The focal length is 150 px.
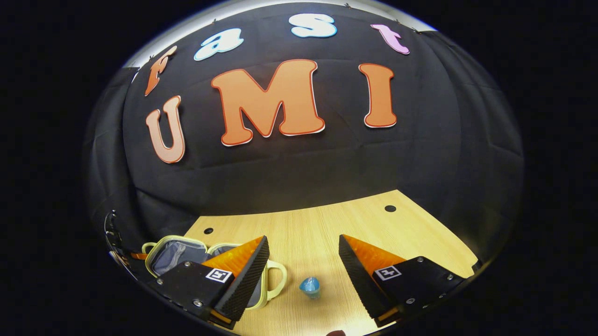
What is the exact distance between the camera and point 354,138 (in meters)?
0.527

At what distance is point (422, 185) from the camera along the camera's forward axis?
0.656 m

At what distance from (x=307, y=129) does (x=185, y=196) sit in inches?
27.04

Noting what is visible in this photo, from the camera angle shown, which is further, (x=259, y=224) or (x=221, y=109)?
(x=259, y=224)

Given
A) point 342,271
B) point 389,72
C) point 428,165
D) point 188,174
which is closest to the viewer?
point 342,271

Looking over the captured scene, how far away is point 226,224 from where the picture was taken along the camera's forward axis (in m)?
0.641

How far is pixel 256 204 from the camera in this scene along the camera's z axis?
64.6 cm

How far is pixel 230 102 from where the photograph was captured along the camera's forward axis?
1.386 feet

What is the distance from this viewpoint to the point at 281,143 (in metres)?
0.514

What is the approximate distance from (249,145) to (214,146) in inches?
5.52

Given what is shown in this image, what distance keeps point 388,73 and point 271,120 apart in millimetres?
531

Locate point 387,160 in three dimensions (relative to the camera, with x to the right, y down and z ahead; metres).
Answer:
(0.387, -0.060, 0.582)

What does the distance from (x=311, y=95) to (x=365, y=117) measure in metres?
0.219

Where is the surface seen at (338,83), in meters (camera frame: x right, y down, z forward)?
(0.135, -0.350, 0.426)

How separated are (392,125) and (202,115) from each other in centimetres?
74.7

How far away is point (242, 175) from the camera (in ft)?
1.856

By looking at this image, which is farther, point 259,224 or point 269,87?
point 259,224

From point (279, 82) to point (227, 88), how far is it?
18.4 centimetres

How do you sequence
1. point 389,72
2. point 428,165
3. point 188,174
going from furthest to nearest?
point 428,165 > point 188,174 > point 389,72

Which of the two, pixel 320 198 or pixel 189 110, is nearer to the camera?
pixel 189 110

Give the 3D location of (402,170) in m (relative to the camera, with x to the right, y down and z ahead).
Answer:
(0.504, -0.009, 0.616)

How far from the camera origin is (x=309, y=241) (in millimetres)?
486

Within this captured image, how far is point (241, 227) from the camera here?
0.609 meters
